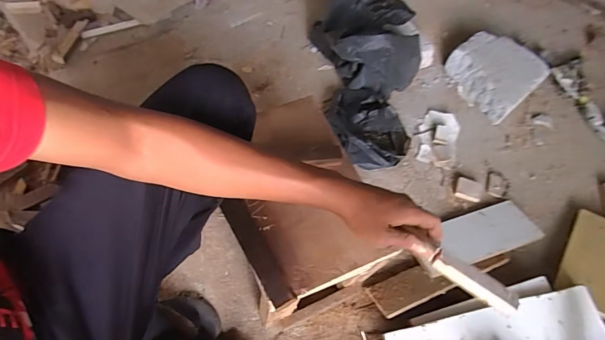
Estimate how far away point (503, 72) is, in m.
0.945
